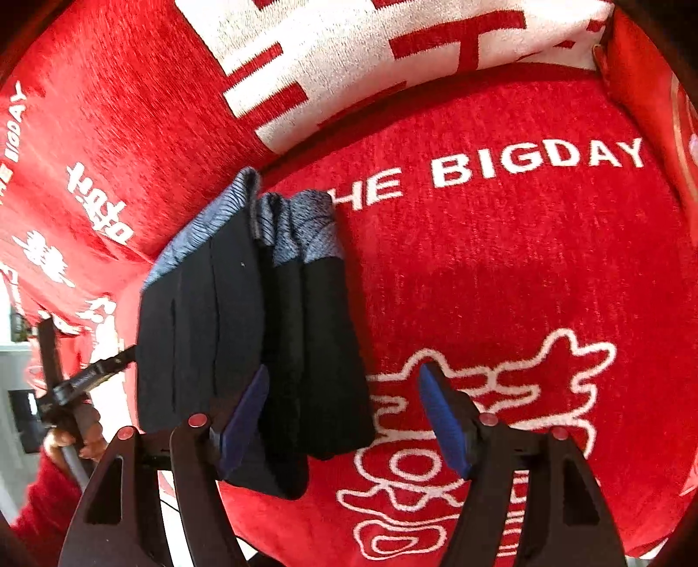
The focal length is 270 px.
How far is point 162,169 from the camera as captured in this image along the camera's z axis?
0.565 ft

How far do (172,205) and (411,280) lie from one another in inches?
8.77

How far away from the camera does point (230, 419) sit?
0.076 meters

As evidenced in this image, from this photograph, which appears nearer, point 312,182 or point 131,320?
point 312,182

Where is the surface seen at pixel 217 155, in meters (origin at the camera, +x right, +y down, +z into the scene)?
(-0.098, -0.108, 0.173)

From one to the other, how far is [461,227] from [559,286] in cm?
6.5

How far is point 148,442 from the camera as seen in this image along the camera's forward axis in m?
0.063

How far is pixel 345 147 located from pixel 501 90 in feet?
0.439

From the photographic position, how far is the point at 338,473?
14.9 centimetres

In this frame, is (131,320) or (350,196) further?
(131,320)

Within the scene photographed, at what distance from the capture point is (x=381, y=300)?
6.11 inches

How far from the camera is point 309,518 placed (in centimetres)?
15.4

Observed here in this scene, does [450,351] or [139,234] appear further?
[139,234]

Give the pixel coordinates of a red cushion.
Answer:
(655, 109)

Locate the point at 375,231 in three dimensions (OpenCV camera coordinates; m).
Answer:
(0.020, -0.039, 0.164)

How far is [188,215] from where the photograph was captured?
0.224 metres

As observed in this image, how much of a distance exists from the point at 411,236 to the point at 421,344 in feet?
0.204

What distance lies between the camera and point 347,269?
17.0 cm
